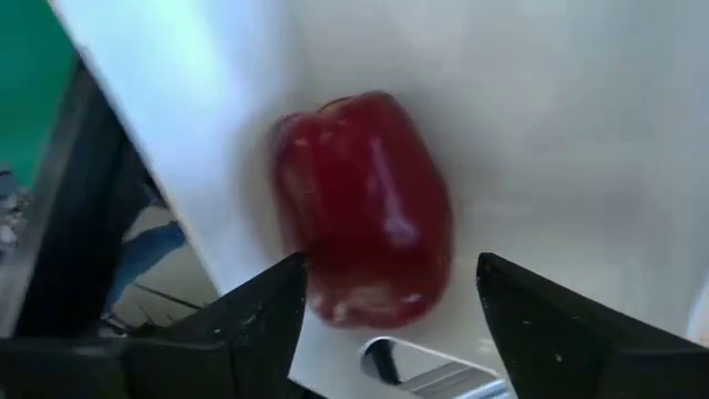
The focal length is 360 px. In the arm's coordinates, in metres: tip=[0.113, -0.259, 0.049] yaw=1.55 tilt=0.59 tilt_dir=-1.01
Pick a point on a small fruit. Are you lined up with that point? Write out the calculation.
Small fruit: at (366, 211)
Going straight down, the gripper lands at: (394, 259)
Offset right in the image ~ -0.011 m
Offset up in the image ~ 0.014 m
Image right, in the arm's axes = (cos(yaw), sin(yaw)) = (cos(1.55), sin(1.55)) = (0.021, 1.000)
Image up, in the arm's axes = (-sin(yaw), cos(yaw)) = (-1.000, 0.021)
Move = offset right * image right + offset up * image up = -0.011 * (0.021, 1.000) + 0.014 * (-1.000, 0.021) = (-0.014, -0.011) m
Goal = tip + move = (0.113, -0.259) + (-0.014, -0.011) = (0.099, -0.270) m
Distance to move = sqrt((-0.014)**2 + (-0.011)**2) = 0.018 m
Lined up (within 0.02 m)? 0.018 < 0.02, so yes
